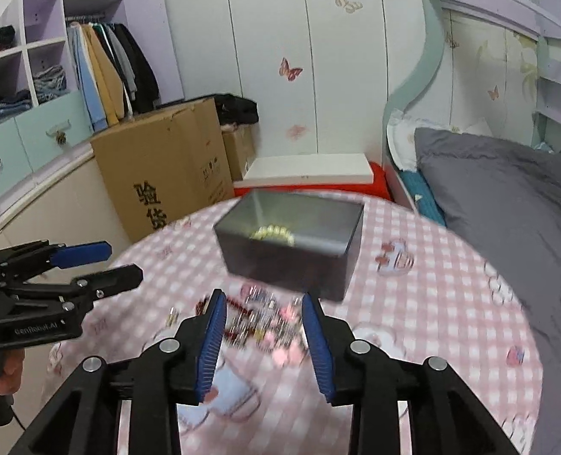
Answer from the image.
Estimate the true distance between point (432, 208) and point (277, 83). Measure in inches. 38.7 inches
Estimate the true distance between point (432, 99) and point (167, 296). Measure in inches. 59.4 inches
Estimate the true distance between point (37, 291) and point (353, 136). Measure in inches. 58.7 inches
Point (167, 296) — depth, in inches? 11.1 inches
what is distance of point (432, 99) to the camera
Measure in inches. 45.1 inches
